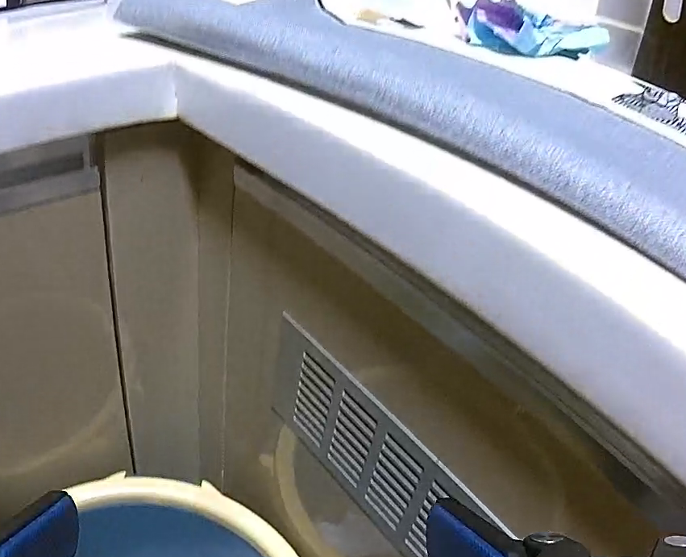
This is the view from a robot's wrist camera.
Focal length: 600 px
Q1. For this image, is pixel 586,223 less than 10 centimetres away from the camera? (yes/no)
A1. No.

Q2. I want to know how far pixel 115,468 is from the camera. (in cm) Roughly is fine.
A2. Maybe 49 centimetres.

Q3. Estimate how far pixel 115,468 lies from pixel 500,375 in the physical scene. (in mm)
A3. Estimated: 390 millimetres.

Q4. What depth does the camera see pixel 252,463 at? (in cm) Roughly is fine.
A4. I'd estimate 47 centimetres.

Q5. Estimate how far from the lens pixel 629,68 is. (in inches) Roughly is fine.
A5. I'd say 25 inches.

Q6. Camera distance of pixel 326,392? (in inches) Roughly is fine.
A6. That's 14 inches.

